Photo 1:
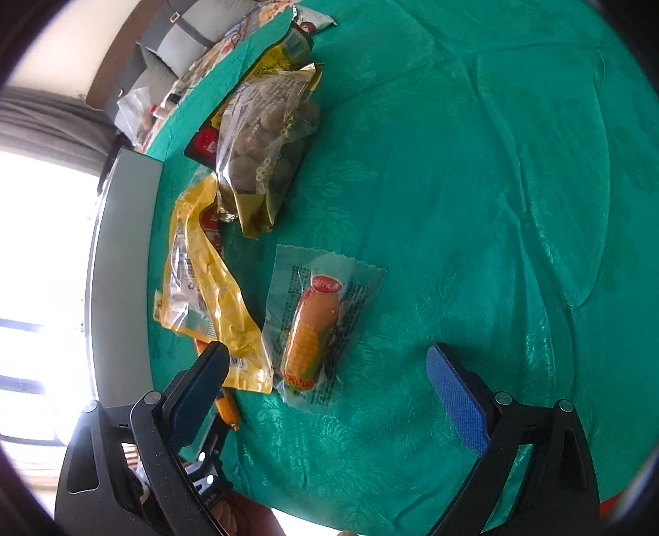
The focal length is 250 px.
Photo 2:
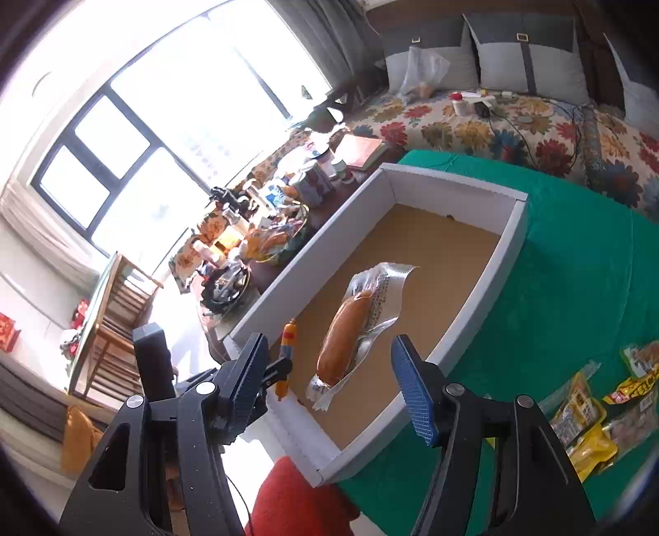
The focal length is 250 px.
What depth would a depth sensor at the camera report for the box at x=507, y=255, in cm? 27.2 cm
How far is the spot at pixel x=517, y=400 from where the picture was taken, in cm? 6.1 cm
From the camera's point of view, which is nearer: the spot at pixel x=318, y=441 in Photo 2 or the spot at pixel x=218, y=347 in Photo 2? the spot at pixel x=318, y=441 in Photo 2
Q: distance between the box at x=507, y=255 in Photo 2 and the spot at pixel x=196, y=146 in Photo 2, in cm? 306.7 cm
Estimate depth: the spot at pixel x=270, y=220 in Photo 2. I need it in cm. 79.6 cm
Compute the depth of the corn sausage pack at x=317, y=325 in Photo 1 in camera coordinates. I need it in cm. 11.7 cm
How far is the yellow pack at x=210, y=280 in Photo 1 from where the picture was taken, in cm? 15.1 cm
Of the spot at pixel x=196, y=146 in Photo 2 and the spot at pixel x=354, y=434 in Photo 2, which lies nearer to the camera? the spot at pixel x=354, y=434 in Photo 2
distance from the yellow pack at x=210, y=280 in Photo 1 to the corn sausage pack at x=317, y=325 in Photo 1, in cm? 8.0 cm
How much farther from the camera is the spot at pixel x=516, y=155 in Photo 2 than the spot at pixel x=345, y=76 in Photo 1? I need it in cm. 44.3 cm
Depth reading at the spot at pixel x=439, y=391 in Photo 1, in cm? 8.9 cm
